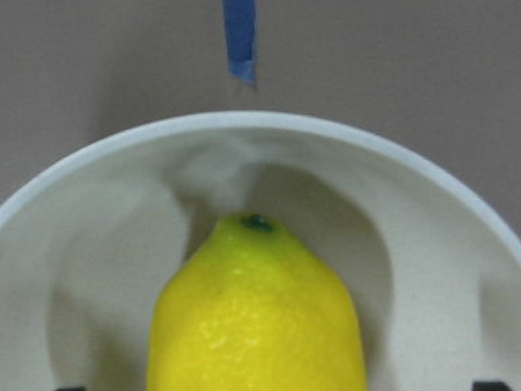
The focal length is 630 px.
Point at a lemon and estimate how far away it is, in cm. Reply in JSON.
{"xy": [257, 388], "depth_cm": 15.0}
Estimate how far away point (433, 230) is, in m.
0.180
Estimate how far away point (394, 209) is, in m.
0.197
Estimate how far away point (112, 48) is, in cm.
19.4
